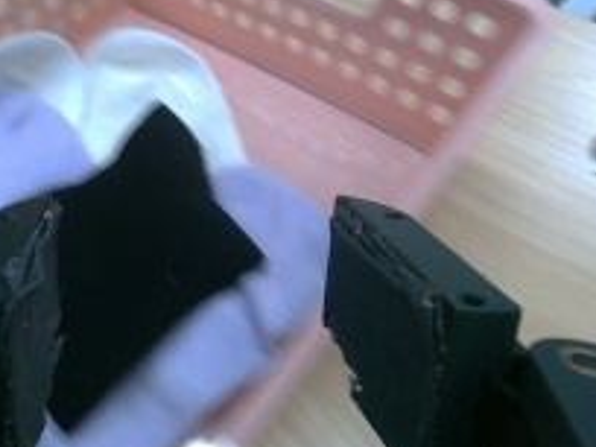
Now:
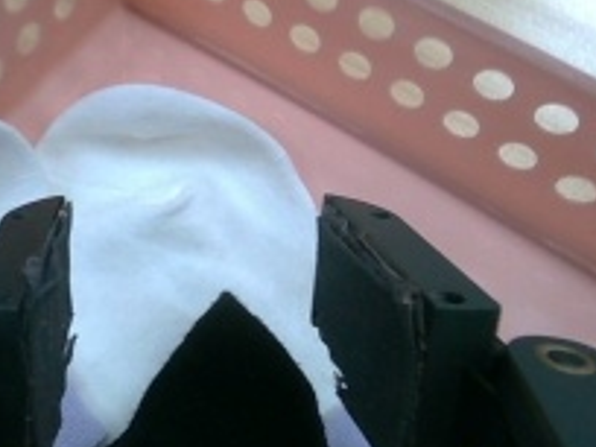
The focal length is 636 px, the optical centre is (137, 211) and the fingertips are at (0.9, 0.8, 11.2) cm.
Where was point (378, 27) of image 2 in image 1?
out of view
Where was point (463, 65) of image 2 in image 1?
[284, 10]
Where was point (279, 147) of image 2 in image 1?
[203, 62]
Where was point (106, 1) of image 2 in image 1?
[121, 1]
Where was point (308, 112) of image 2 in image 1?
[224, 51]
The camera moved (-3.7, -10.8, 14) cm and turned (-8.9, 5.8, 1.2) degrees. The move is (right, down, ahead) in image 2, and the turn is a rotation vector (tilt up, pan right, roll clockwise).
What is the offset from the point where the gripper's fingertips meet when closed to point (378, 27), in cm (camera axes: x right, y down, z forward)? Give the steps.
Same point in image 1: out of view, so can't triangulate
Depth ≈ 15.2 cm
Right of the camera = (x − centre x) × depth ÷ focal length = (378 − 137) × 15.2 ÷ 636 = 5.8 cm
Down from the camera = (y − centre y) × depth ÷ focal length = (27 − 211) × 15.2 ÷ 636 = -4.4 cm
From the fingertips = (right, down, depth) − fingertips = (5.8, -4.4, 15.2) − (0.9, 0.8, 11.2) = (4.9, -5.2, 4.0) cm
Between the fingers? no
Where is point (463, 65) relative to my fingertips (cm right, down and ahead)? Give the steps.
Same point in image 1: (284, 10)
Lens distortion: small
With the camera's turn undone = (284, 10) rotated by (8.9, -5.8, -1.2) degrees = (219, -103)
Parallax in x = 219 − 463 = -244 px
Pixels from centre = 219 − 137 = 82 px
Depth = (focal length × move right − pixels from centre × move ahead) ÷ parallax = (636 × (-3.7) − 82 × 14) ÷ (-244) = (-2353.2 − 1148) ÷ (-244) = -3501.2 ÷ (-244) = 14.3 cm
Right of the camera = (x − centre x) × depth ÷ focal length = (463 − 137) × 14.3 ÷ 636 = 7.3 cm
Down from the camera = (y − centre y) × depth ÷ focal length = (65 − 211) × 14.3 ÷ 636 = -3.3 cm
From the fingertips = (right, down, depth) − fingertips = (7.3, -3.3, 14.3) − (0.9, 0.8, 11.2) = (6.4, -4.1, 3.1) cm
Between the fingers? no
